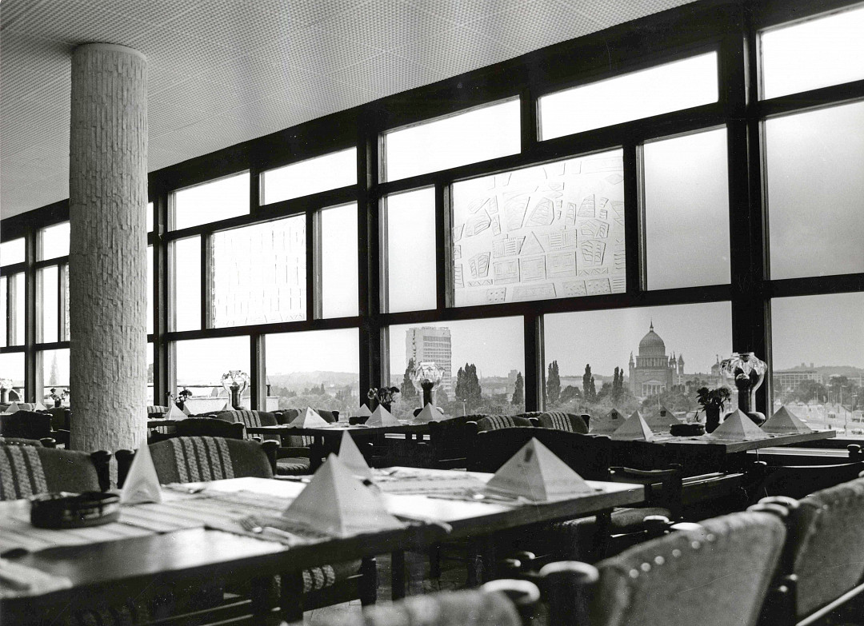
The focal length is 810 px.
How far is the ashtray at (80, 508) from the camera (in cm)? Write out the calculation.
Edges: (29, 511), (120, 508)
Actual size ≈ 17.8 cm
Size in pixels = √((120 − 29)² + (511 − 508)²) = 91 px
Distance = focal length × actual size ÷ size in pixels = 810 × 17.8 ÷ 91 = 158.4 cm
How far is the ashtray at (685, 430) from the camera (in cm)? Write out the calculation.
Edges: (669, 430), (704, 430)
Actual size ≈ 17.7 cm
Size in pixels = 704 − 669 = 35 px
Distance = focal length × actual size ÷ size in pixels = 810 × 17.7 ÷ 35 = 409.6 cm
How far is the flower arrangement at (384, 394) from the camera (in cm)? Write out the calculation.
Edges: (367, 396), (401, 394)
Actual size ≈ 26.8 cm
Size in pixels = √((401 − 367)² + (396 − 394)²) = 34 px
Distance = focal length × actual size ÷ size in pixels = 810 × 26.8 ÷ 34 = 638.5 cm
